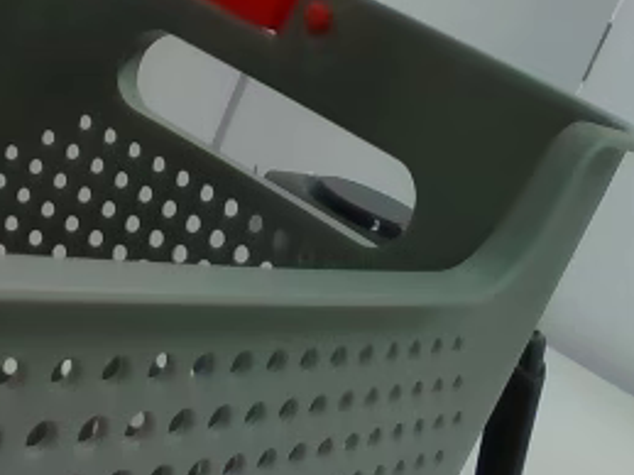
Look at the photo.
Please report the distance between the lens and the surface at (40, 265). Report lengths in metres. Number only. -> 0.194
Check the photo: how much farther is the surface at (495, 30) than the surface at (512, 133) (metres)? Number only. -> 0.435
Which one is less deep in the scene, the surface at (503, 336) or the surface at (498, 150)? -> surface at (503, 336)
What's the depth to the surface at (331, 62) (metres)? Number only. -> 0.425
How much distance separates the camera from the surface at (128, 52) (metres)? Number only. -> 0.461
Distance from the surface at (40, 265) to the surface at (495, 30) (metres)? Number only. -> 0.655
